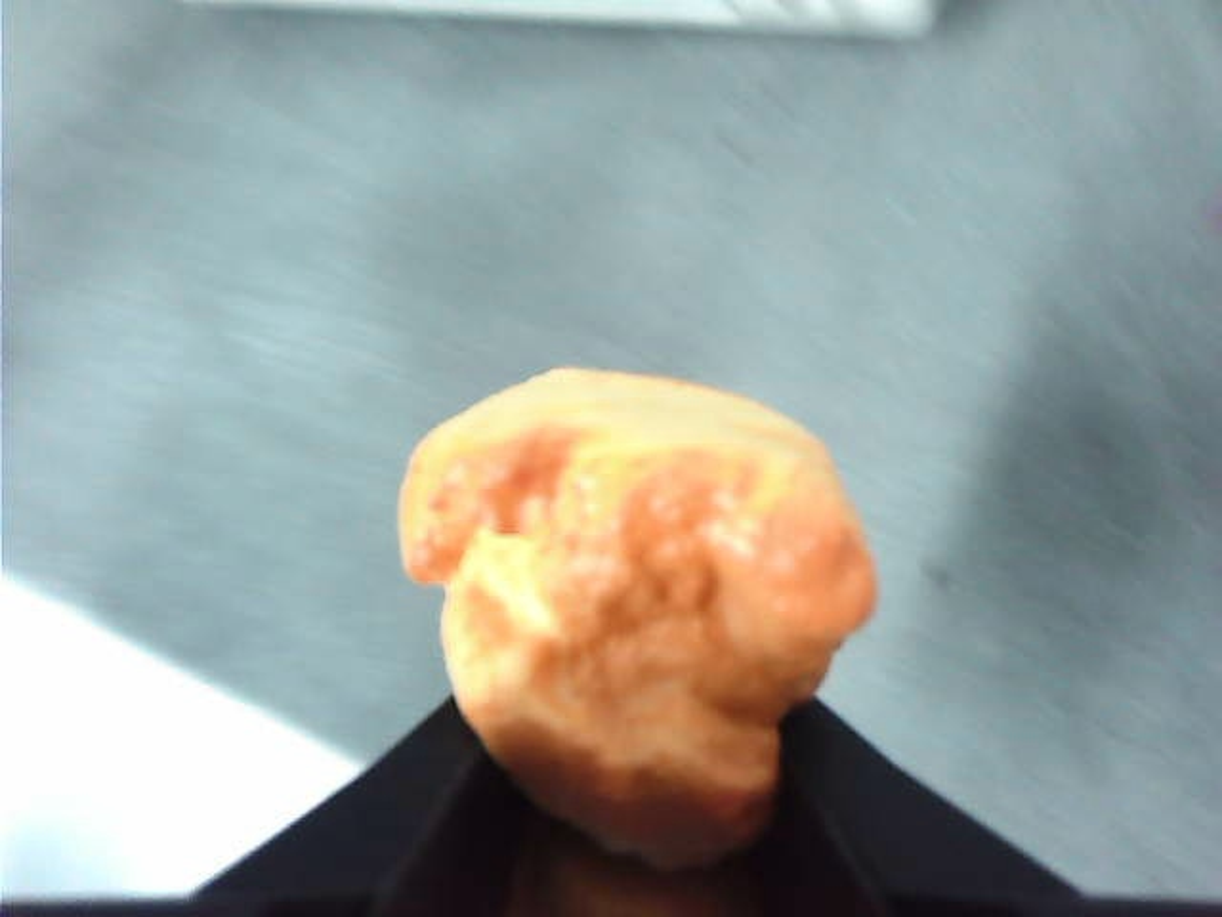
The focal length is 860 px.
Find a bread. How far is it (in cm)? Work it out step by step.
Location: (642, 543)
Endpoints: (403, 487), (812, 690)
Span in the image = √((812 - 403)² + (690 - 487)²) = 457 px
True span ≈ 4.5 cm
Distance = focal length × true span / span in the image = 860 × 4.5 / 457 = 8.5 cm
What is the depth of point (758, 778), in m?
0.08
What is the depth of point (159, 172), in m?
0.46
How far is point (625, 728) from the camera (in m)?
0.08
